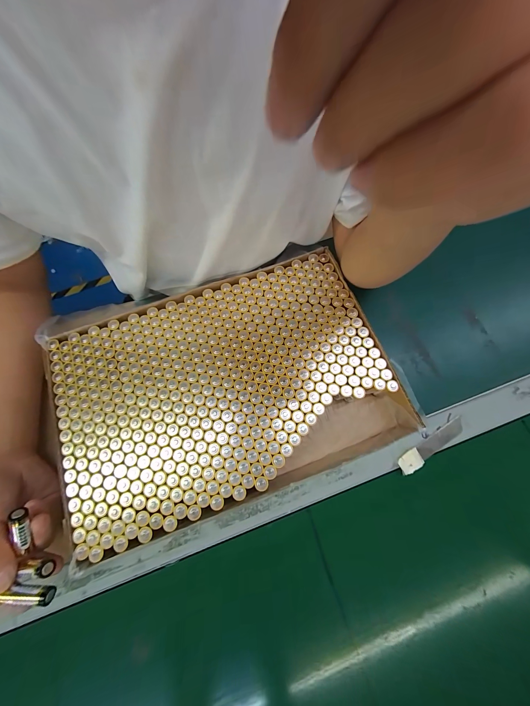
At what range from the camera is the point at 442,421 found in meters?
0.321

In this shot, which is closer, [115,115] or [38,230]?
[115,115]

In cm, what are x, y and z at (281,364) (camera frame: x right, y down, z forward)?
(1.9, 1.3, 29.8)

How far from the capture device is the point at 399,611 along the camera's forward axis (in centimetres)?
45.8

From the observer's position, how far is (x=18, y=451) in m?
0.281

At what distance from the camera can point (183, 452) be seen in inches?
10.68

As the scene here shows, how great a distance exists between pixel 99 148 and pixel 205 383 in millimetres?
217

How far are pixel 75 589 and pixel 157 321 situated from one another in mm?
312

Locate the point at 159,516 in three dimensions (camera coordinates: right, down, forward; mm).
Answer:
(-105, 163, 253)

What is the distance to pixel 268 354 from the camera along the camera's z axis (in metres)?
0.301

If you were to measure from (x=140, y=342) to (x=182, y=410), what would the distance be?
3.93 inches

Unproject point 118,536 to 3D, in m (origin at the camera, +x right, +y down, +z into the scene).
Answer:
(-0.144, 0.179, 0.248)

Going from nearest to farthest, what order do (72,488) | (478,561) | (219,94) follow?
(219,94) → (72,488) → (478,561)

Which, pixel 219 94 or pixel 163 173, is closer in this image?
pixel 219 94

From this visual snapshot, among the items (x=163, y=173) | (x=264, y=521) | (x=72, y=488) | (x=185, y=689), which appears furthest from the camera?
(x=185, y=689)

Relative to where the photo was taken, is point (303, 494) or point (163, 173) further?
point (303, 494)

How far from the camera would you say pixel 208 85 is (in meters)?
0.153

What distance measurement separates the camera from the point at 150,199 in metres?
0.204

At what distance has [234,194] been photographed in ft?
0.716

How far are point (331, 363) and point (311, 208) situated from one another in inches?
6.64

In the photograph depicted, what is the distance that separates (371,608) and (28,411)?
2.212 ft

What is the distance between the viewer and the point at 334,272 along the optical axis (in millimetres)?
333

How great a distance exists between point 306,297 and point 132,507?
301 millimetres
